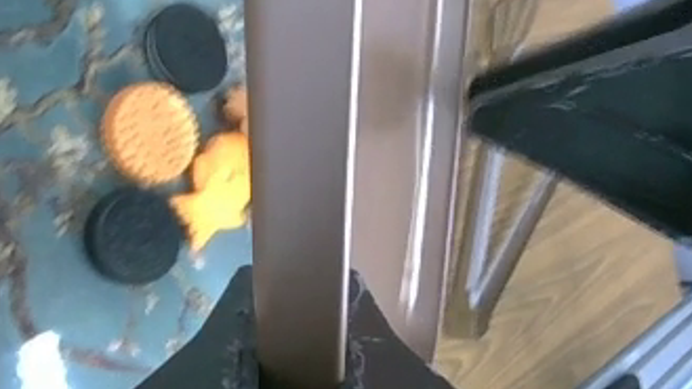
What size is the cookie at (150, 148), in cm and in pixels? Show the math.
Real size ~ 4.9 cm
Edge pixels: (150, 83), (150, 186)
Size in the image = 186 - 83 = 103 px
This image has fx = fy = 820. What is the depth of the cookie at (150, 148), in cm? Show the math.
Distance from the camera = focal length * real size / size in the image = 820 * 4.9 / 103 = 39.0 cm
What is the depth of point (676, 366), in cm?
77.6
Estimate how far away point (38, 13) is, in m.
0.37
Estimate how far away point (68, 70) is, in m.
0.38
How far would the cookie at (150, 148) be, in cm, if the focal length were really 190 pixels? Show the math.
Distance from the camera = focal length * real size / size in the image = 190 * 4.9 / 103 = 9.0 cm
